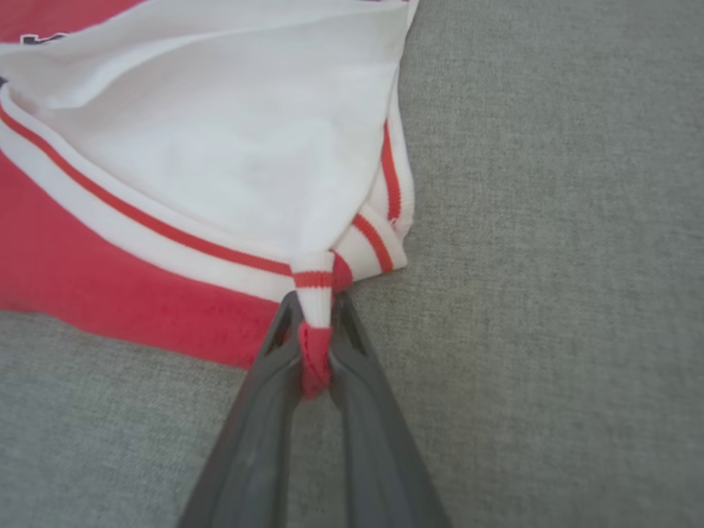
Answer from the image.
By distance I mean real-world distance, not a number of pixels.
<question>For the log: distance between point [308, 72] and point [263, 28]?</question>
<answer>2.0 centimetres</answer>
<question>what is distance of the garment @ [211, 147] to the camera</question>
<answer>11.1 centimetres</answer>
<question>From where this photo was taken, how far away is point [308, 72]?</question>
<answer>12.3 centimetres</answer>
